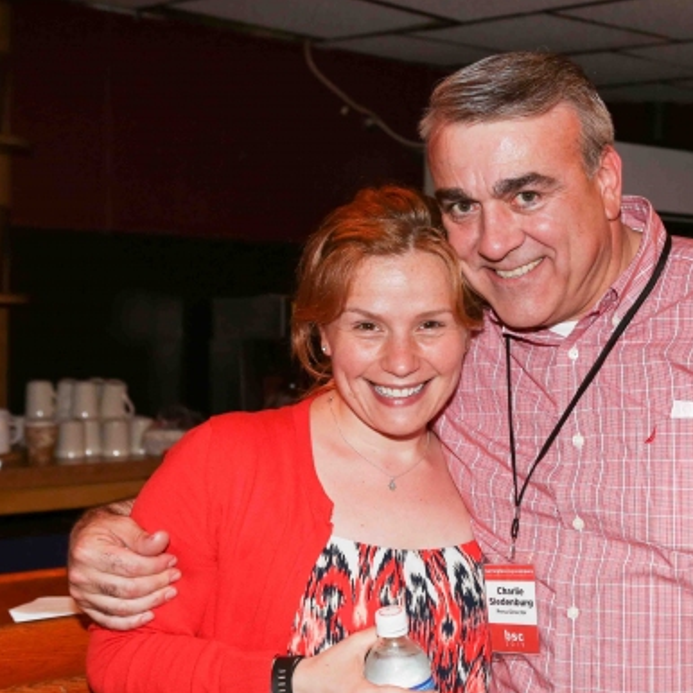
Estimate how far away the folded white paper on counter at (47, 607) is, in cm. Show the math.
Endpoints: (8, 612), (75, 604)
True size ≈ 11.0 cm
Size in pixels = √((75 - 8)² + (612 - 604)²) = 67 px
Focal length ≈ 1250 px
Distance = focal length · true size / size in pixels = 1250 · 11.0 / 67 = 205.2 cm
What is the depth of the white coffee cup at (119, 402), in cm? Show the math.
Endpoints: (115, 379), (115, 419)
True size ≈ 17.8 cm
Size in pixels = 419 - 379 = 40 px
Distance = focal length · true size / size in pixels = 1250 · 17.8 / 40 = 556.2 cm
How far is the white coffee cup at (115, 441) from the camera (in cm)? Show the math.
Endpoints: (115, 418), (115, 459)
True size ≈ 18.0 cm
Size in pixels = 459 - 418 = 41 px
Distance = focal length · true size / size in pixels = 1250 · 18.0 / 41 = 548.8 cm
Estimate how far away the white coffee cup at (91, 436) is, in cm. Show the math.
Endpoints: (91, 419), (93, 458)
True size ≈ 17.4 cm
Size in pixels = √((93 - 91)² + (458 - 419)²) = 39 px
Distance = focal length · true size / size in pixels = 1250 · 17.4 / 39 = 557.7 cm
